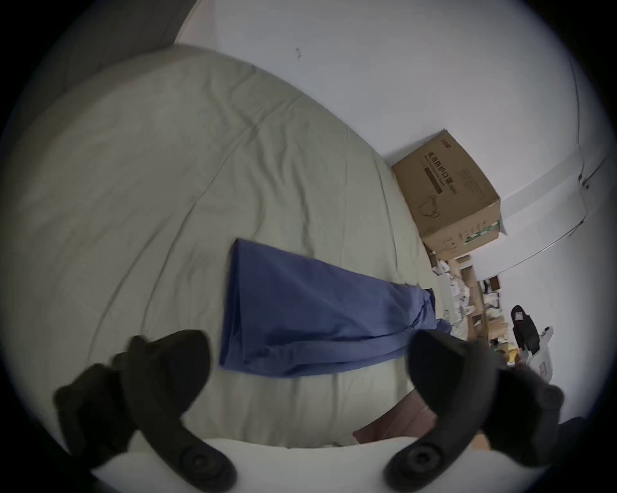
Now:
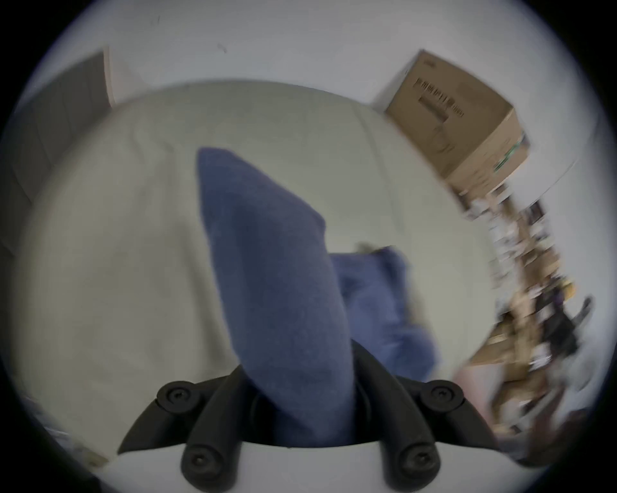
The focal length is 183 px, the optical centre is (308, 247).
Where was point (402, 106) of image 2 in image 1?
[408, 168]
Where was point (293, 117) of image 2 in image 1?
[337, 149]
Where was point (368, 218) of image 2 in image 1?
[377, 249]
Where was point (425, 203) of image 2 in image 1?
[407, 252]
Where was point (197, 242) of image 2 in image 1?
[281, 221]
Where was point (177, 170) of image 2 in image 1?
[260, 149]
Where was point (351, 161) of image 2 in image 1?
[370, 203]
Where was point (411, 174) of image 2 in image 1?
[402, 226]
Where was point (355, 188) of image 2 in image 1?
[372, 225]
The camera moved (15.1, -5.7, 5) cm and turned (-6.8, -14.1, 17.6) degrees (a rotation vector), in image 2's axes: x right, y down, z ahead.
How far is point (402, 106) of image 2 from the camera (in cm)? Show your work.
Match in image 1: (408, 168)
Lens distortion: too large to triangulate
Estimated depth ≈ 72.2 cm
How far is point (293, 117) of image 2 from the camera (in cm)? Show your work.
Match in image 1: (337, 149)
Lens distortion: too large to triangulate
Estimated depth ≈ 43.1 cm
